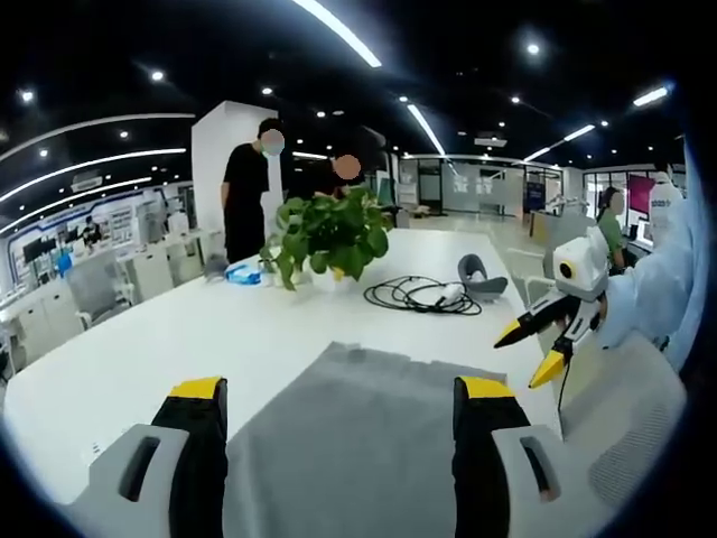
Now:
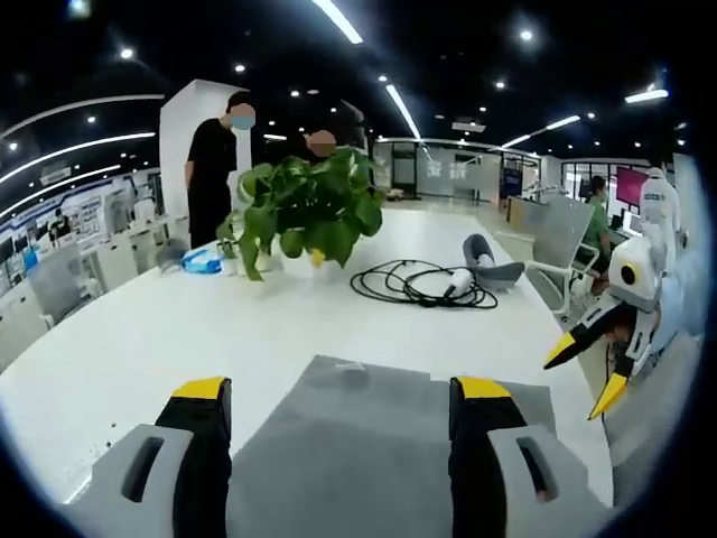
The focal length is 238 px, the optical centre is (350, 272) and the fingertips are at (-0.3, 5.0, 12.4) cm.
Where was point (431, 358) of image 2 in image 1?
[416, 348]
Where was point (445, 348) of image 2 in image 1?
[429, 342]
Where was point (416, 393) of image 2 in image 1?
[398, 369]
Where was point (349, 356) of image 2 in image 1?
[356, 342]
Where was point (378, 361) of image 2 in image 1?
[375, 347]
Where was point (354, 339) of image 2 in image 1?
[361, 336]
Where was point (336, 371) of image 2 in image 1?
[345, 351]
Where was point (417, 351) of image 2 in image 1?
[407, 344]
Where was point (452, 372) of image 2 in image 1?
[430, 357]
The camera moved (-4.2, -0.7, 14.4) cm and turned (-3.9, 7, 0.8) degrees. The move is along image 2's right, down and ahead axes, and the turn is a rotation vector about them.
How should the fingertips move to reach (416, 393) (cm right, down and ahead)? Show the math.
In image 1: (398, 369)
Lens distortion: too large to triangulate
Depth by eye ≈ 24.9 cm
Right of the camera ≈ 7.8 cm
Down from the camera ≈ 14.5 cm
From the fingertips = (right, down, depth) - fingertips = (7.8, 14.5, 24.9) - (-0.3, 5.0, 12.4) = (8.1, 9.5, 12.5) cm
Between the fingers? no
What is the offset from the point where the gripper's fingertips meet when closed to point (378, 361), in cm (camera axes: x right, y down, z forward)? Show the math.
In image 1: (375, 347)
Lens distortion: small
Corrected for the turn = (375, 347) rotated by (3.9, -7, -0.8) degrees = (347, 329)
Parallax in y = 329 - 361 = -32 px
Pixels from centre = 329 - 272 = 57 px
Depth = (focal length * move down - pixels from centre * move ahead) / parallax = (238 * (-0.7) - 57 * 14.4) / (-32) = (-166.6 - 820.8) / (-32) = -987.4 / (-32) = 30.9 cm
Right of the camera ≈ 3.8 cm
Down from the camera ≈ 12.2 cm
From the fingertips = (right, down, depth) - fingertips = (3.8, 12.2, 30.9) - (-0.3, 5.0, 12.4) = (4.1, 7.2, 18.5) cm
Between the fingers? no
